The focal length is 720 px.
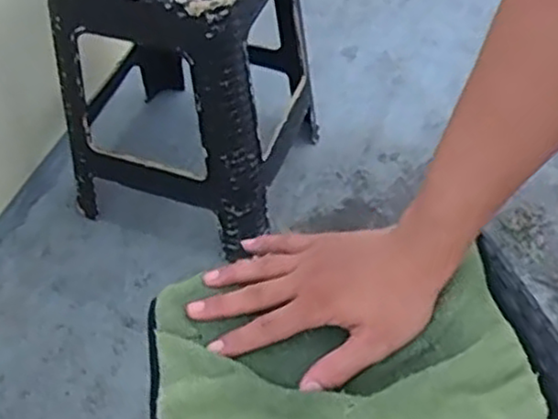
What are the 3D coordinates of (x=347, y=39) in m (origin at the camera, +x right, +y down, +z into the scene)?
(0.152, -0.376, 1.578)

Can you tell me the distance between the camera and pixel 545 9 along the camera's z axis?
0.408m

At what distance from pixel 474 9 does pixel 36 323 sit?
118.6cm

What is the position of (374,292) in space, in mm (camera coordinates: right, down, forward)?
(64, 54, 499)

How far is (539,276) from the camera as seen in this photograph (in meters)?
1.165

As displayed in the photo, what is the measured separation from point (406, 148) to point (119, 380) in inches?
25.85

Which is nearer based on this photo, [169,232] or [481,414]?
[481,414]

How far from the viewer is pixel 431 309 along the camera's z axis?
51.4cm

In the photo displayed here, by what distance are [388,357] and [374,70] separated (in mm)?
1072

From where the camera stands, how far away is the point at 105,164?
110.7 centimetres

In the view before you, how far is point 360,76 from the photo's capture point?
4.874 feet

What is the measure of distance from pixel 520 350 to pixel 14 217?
0.963 m

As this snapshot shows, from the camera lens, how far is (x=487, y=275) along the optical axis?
0.548m

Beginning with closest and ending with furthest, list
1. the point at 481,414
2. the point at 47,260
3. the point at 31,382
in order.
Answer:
the point at 481,414 → the point at 31,382 → the point at 47,260

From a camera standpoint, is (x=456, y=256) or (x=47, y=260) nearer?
(x=456, y=256)

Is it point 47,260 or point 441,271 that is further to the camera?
point 47,260

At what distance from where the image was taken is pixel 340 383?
490mm

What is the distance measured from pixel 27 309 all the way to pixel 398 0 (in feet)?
3.558

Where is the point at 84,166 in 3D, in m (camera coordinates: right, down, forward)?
(-0.313, -0.069, 1.143)

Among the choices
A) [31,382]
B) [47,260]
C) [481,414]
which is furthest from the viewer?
[47,260]

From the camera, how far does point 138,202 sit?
124.0cm

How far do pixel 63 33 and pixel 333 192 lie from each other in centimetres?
53.8

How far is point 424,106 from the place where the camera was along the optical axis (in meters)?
1.409
